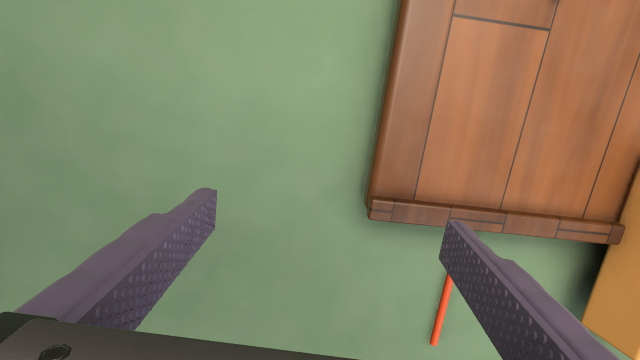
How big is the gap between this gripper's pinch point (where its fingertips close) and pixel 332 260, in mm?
163

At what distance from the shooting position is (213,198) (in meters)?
0.195

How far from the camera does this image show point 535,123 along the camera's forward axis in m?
0.307

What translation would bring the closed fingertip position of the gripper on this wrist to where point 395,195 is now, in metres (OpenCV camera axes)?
(0.060, -0.012, 0.111)

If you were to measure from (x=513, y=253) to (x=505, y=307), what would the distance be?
10.54 inches

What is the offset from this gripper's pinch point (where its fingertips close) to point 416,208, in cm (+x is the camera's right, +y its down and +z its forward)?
(7.6, -0.1, 10.3)

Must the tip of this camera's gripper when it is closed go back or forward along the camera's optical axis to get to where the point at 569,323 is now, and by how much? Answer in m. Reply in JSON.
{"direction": "back", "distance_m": 0.090}

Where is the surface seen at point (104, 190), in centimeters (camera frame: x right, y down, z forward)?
(-19.4, 0.9, 32.8)

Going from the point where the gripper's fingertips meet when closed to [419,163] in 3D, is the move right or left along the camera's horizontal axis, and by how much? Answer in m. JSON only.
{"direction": "right", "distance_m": 0.079}

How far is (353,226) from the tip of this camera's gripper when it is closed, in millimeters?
148

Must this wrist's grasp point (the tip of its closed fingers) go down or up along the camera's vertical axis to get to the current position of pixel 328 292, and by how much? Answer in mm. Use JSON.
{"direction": "down", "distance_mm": 89}

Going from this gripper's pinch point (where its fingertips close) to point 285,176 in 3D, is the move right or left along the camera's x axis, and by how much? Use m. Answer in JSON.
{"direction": "left", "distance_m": 0.037}

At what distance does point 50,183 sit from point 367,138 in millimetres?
285

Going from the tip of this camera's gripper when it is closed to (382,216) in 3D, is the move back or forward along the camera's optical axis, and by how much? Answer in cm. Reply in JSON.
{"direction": "forward", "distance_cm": 10.3}

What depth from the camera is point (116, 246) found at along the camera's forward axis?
4.96 inches

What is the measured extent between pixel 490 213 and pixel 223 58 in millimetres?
262

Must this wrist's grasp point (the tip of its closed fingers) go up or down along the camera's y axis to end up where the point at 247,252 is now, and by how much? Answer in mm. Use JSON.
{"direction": "down", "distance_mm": 45}

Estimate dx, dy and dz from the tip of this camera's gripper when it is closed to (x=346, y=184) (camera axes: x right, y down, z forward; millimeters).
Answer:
(19, -21, 132)

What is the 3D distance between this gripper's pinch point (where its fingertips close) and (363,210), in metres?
0.145

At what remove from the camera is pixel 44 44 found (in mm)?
292
